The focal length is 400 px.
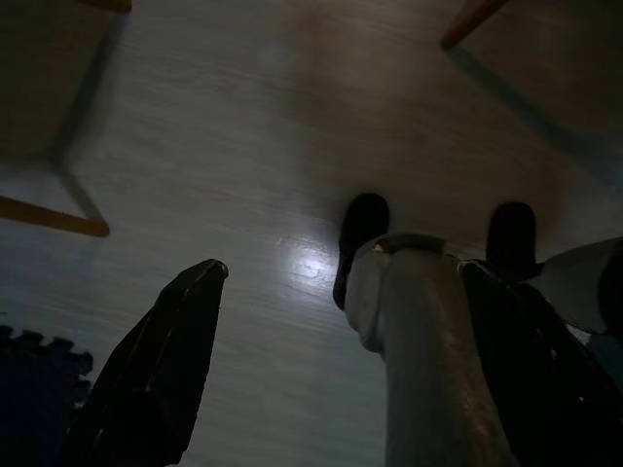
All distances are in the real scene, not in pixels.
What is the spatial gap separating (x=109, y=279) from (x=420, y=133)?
56.0cm

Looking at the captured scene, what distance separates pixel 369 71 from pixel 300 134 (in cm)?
14.1

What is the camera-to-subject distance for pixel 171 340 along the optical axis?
75mm

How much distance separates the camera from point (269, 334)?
67.1cm

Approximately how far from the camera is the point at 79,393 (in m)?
0.679

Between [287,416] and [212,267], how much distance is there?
2.188 ft

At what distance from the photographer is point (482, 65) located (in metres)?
0.600

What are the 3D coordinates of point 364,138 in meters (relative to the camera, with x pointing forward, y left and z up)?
(0.622, -0.078, 0.146)

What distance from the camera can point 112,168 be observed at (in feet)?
2.114

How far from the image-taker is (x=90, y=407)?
2.55 inches

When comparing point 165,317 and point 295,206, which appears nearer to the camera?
point 165,317

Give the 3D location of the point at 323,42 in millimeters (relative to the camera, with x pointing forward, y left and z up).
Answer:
(601, -14, 287)

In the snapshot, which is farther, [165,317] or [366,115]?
[366,115]

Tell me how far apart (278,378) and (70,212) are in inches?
17.51

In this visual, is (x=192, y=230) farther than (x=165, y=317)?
Yes

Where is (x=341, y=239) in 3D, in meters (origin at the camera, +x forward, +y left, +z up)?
(0.635, -0.042, -0.012)

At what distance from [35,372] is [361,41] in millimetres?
762

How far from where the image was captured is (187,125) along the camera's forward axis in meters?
0.632

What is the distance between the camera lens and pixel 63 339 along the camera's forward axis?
26.84 inches

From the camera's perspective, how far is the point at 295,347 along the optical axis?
67.1cm

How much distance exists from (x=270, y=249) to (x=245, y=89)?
25.6 cm
